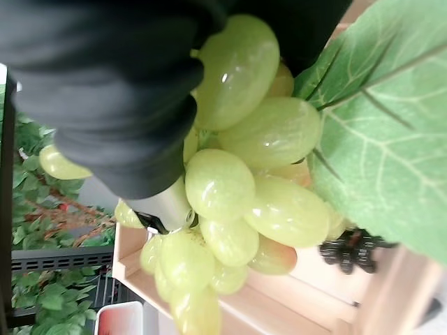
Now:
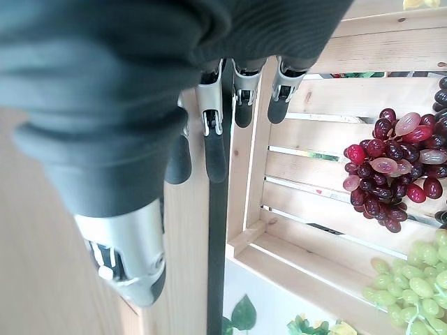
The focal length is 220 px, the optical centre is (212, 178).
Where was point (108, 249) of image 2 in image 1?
moved
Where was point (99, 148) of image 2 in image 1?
moved
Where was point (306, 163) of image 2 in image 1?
hidden
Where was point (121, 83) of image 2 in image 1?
on the gripper
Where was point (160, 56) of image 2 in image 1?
on the gripper
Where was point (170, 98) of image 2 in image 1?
on the gripper
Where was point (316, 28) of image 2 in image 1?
on the gripper
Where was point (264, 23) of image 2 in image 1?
moved
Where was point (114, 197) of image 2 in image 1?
on the gripper
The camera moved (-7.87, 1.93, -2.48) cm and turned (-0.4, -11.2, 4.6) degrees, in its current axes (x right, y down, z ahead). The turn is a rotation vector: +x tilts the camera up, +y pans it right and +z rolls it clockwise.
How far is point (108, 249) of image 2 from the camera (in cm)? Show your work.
Match in image 1: it moved, so can't triangulate
Estimated depth ≈ 6.5 cm
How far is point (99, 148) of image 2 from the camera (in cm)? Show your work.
Match in image 1: it moved, so can't triangulate
Estimated depth ≈ 5.1 cm
